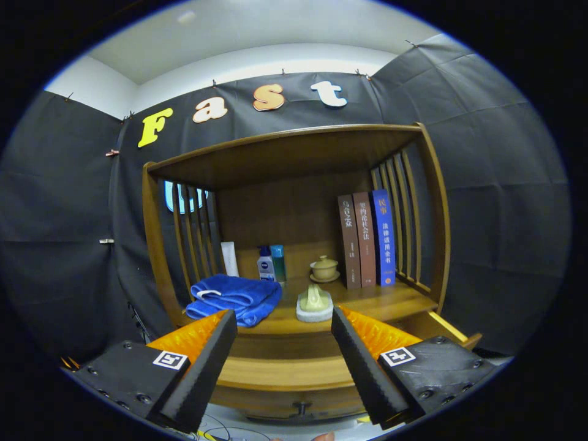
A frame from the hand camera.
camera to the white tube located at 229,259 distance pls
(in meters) roughly 0.574 metres
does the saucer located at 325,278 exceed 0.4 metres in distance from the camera yes
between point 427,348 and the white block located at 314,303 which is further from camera the white block located at 314,303
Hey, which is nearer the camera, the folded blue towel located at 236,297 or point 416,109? the folded blue towel located at 236,297
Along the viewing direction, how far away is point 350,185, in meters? roughly 0.623 metres
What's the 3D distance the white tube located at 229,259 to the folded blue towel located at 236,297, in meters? roughly 0.227 metres
